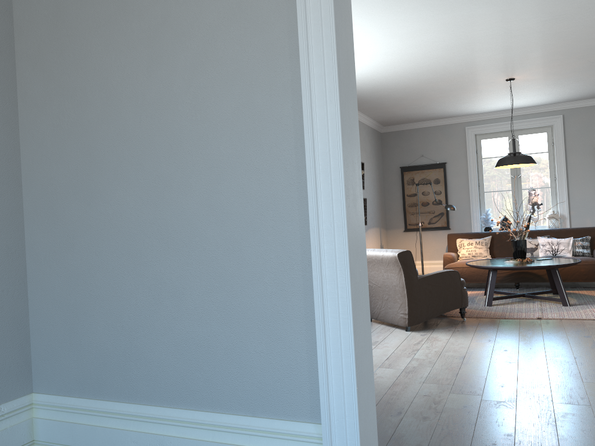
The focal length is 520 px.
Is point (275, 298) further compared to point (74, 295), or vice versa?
point (74, 295)

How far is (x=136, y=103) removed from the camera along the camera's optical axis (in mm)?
2238

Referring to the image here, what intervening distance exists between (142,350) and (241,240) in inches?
27.5

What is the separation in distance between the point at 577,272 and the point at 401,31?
4239mm

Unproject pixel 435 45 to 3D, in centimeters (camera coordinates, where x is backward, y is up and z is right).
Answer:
(-494, 167, 132)

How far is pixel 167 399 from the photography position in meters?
2.19

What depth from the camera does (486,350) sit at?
13.6 ft

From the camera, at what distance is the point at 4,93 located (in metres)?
2.47

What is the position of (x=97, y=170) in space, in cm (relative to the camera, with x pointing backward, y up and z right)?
(-233, 22, -91)

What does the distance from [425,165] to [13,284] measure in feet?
24.2

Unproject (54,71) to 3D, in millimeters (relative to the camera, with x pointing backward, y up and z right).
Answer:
(-2432, 699, -1148)

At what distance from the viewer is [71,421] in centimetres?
238

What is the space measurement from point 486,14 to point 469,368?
283cm

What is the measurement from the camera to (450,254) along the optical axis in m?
7.64

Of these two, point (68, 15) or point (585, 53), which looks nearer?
point (68, 15)

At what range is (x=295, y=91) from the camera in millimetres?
1933

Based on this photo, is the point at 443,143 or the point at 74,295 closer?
the point at 74,295

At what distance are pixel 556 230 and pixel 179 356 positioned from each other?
6.87m

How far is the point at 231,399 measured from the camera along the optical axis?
2064 millimetres

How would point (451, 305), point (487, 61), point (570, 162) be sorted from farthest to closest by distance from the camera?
1. point (570, 162)
2. point (487, 61)
3. point (451, 305)

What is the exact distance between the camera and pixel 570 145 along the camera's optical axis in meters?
7.95

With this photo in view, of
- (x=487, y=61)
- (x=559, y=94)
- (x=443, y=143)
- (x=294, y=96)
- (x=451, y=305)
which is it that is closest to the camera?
(x=294, y=96)

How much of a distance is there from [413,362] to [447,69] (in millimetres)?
3419
